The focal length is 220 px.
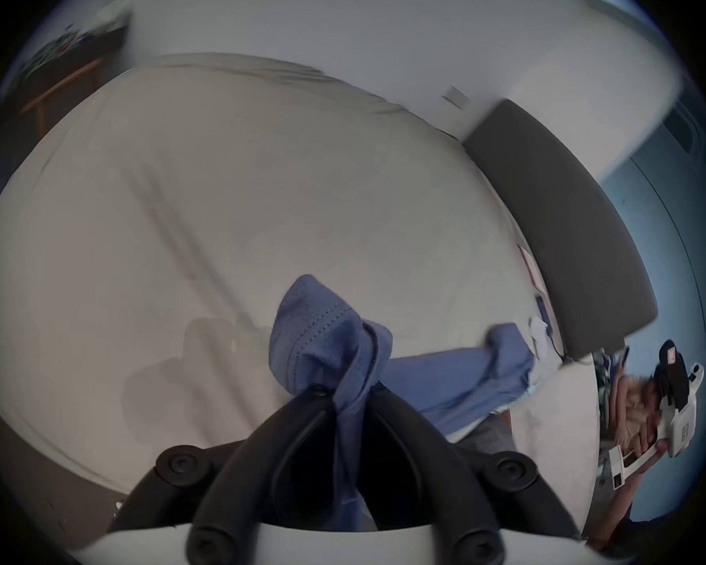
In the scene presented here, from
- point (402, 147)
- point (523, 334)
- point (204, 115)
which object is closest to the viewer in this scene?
point (204, 115)

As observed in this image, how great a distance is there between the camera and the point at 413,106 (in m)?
1.062

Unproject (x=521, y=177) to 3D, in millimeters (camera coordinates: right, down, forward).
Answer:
(893, -552, 886)

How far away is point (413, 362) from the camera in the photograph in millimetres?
304

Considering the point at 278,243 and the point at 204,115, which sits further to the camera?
the point at 204,115

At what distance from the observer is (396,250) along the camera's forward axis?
403 mm

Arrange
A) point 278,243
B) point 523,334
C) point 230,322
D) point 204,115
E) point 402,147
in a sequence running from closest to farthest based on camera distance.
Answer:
point 230,322 → point 278,243 → point 204,115 → point 523,334 → point 402,147

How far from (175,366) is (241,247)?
171mm

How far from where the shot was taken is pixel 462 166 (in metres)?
0.953

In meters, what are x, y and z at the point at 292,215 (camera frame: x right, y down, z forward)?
(-0.095, -0.105, 0.334)

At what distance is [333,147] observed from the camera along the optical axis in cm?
48.4

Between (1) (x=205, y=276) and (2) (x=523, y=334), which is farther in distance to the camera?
(2) (x=523, y=334)

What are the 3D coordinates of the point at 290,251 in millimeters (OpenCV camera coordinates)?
(-87, -44, 304)

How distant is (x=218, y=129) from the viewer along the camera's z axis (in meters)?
0.353

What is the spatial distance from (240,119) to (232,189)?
26.6 centimetres

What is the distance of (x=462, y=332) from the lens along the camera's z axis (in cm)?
39.0

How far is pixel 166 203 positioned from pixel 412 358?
43.3cm

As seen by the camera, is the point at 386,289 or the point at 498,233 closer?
the point at 386,289

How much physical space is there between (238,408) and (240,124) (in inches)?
21.71

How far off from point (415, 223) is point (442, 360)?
0.297 meters

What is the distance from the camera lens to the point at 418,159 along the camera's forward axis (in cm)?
69.0

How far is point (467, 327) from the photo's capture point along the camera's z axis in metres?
0.403

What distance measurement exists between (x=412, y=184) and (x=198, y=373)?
0.614 metres
